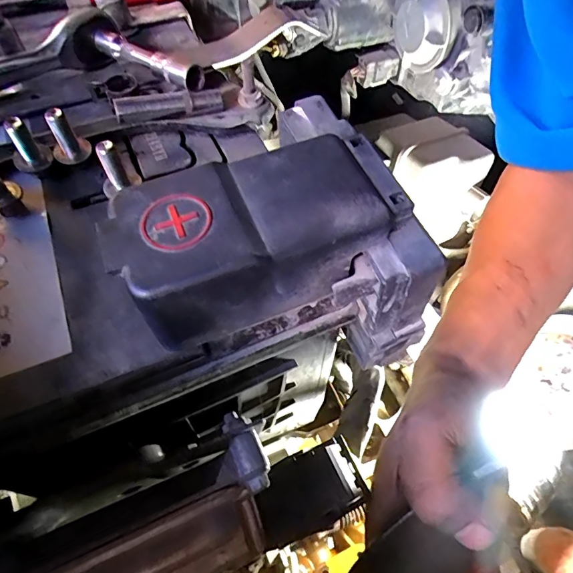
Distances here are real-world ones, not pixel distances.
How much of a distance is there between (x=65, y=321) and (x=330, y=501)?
13.7 cm

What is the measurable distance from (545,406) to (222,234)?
1.002ft

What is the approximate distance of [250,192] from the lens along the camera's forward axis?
0.451 feet

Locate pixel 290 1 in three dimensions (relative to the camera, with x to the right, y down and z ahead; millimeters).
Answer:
(3, -271, 398)

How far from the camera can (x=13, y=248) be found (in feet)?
0.558

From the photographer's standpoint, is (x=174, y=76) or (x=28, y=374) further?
(x=174, y=76)

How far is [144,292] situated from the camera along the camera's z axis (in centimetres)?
11.6

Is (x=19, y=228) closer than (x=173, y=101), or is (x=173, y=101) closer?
(x=19, y=228)

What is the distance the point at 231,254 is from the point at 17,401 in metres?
0.087

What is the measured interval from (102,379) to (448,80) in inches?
15.58

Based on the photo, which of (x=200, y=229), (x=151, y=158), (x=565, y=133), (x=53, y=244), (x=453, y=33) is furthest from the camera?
(x=453, y=33)

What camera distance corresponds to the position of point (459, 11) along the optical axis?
1.164 ft

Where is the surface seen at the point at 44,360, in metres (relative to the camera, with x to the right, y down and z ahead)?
(-0.084, 0.026, 0.145)

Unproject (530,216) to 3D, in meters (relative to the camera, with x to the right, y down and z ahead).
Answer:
(0.172, -0.050, 0.296)

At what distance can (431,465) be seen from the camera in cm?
17.9

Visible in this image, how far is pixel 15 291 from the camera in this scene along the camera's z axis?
0.526 feet

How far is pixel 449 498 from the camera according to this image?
0.170 meters

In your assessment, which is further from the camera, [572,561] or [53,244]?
[572,561]

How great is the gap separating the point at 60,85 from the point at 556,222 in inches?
12.72

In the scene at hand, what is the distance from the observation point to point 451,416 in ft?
0.645

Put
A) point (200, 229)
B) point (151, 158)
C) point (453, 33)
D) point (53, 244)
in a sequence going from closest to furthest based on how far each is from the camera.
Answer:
point (200, 229) < point (53, 244) < point (151, 158) < point (453, 33)

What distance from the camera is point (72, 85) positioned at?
0.728 ft

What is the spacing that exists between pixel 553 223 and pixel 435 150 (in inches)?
7.88
